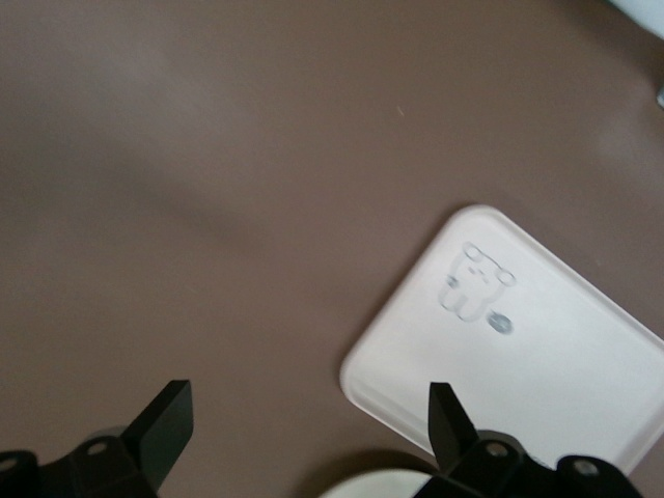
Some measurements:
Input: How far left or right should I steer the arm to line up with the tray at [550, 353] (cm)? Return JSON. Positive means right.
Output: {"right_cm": 21.8}
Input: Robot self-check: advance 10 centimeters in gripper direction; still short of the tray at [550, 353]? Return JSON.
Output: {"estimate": true}
